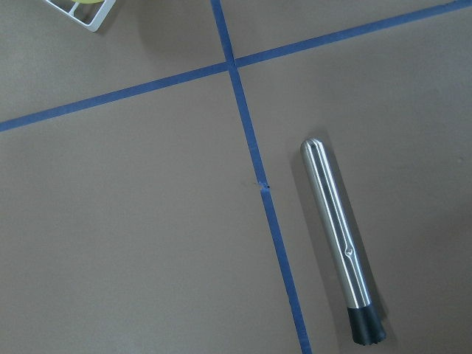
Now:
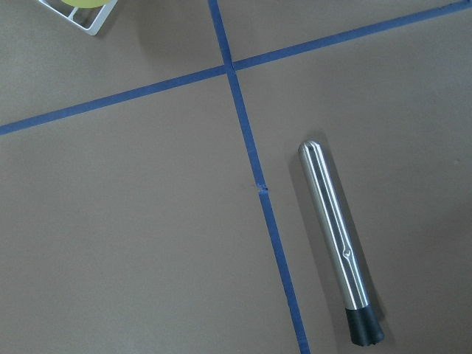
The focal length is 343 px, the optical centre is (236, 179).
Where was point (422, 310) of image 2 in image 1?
[424, 309]
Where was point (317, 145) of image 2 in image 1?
[319, 143]
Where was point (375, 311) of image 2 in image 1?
[376, 310]
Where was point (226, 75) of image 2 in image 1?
[227, 72]
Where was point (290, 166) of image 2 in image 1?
[292, 164]
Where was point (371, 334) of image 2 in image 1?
[373, 333]
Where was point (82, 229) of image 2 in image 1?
[82, 227]
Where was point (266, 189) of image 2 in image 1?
[268, 187]
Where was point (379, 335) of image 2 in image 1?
[381, 335]
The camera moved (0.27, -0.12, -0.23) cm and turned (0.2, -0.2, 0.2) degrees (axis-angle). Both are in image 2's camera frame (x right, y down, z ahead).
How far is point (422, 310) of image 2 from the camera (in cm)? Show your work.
Match in image 1: (424, 309)
Lens distortion: small
With the camera's turn undone = (424, 309) rotated by (-0.2, 0.2, -0.2) degrees = (426, 310)
Disparity in x = 426 - 422 = 4 px, too small to triangulate
Depth by eye ≈ 35.5 cm
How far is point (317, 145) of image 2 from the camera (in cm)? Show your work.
Match in image 1: (319, 143)
Lens distortion: small
With the camera's turn undone = (319, 143) rotated by (-0.2, 0.2, -0.2) degrees = (320, 144)
Disparity in x = 320 - 317 = 3 px, too small to triangulate
Depth by eye ≈ 34.8 cm
